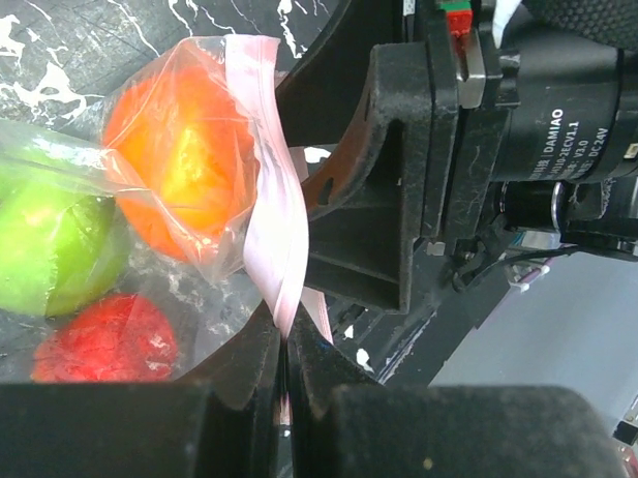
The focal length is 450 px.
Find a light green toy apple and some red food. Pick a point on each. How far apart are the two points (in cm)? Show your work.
Light green toy apple: at (31, 235), depth ≈ 19.6 cm
Red food: at (116, 346), depth ≈ 22.0 cm
Gap across the image ≈ 6.1 cm
Depth gap = 22.0 − 19.6 = 2.4 cm
Straight-line distance = √(gap across the image² + depth gap²) = √(6.1² + 2.4²) = 6.6 cm
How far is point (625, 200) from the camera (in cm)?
34.9
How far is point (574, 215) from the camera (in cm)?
37.3
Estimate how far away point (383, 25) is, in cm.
17.2
